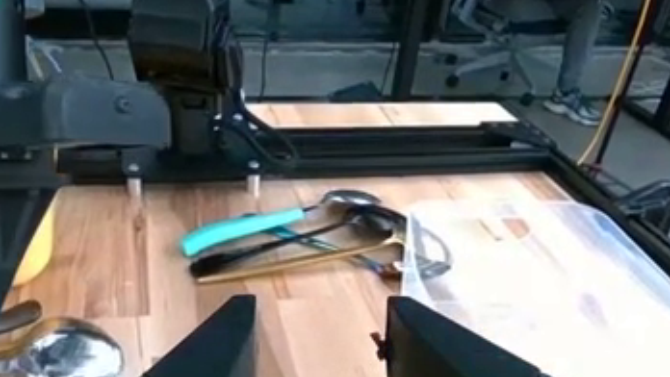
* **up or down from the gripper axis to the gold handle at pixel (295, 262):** Down.
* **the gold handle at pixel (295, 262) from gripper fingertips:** 36.9 cm.
